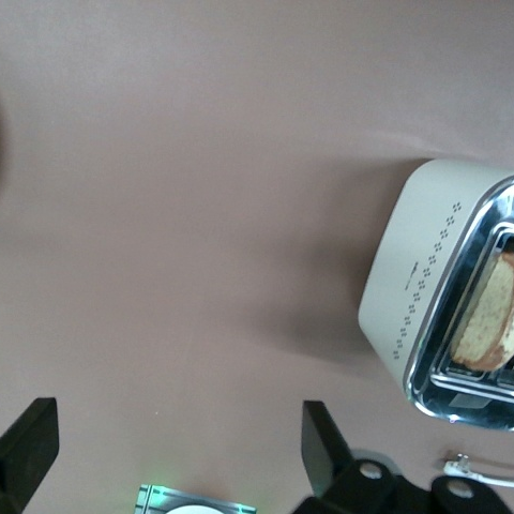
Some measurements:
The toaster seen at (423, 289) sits 31.9 cm from the gripper's fingertips.
